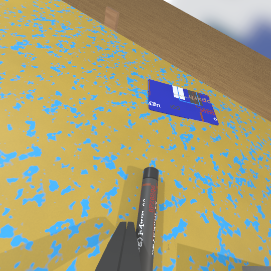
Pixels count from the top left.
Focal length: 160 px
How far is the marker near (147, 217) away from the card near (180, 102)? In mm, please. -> 136 mm
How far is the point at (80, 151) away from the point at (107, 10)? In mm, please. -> 1621 mm
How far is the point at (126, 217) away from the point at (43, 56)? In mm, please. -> 175 mm
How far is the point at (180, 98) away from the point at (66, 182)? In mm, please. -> 151 mm
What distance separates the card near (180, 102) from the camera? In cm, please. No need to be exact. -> 19 cm
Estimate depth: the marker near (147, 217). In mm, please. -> 95 mm
